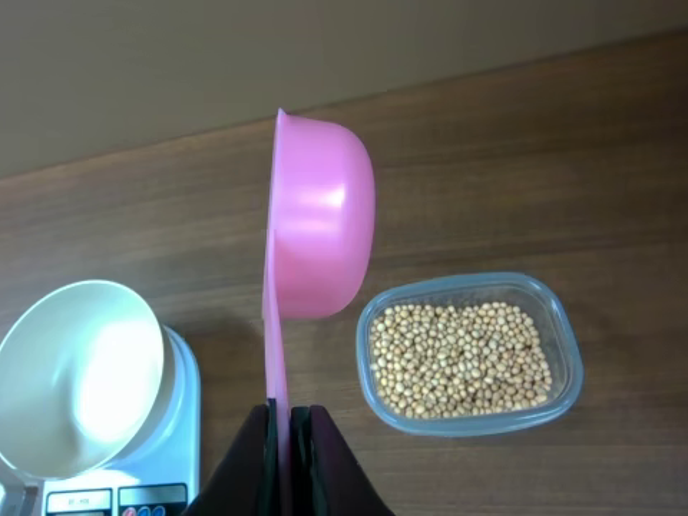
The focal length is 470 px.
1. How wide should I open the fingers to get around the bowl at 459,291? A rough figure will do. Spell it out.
sixteen centimetres
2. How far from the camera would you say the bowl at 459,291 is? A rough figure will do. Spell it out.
thirty-eight centimetres
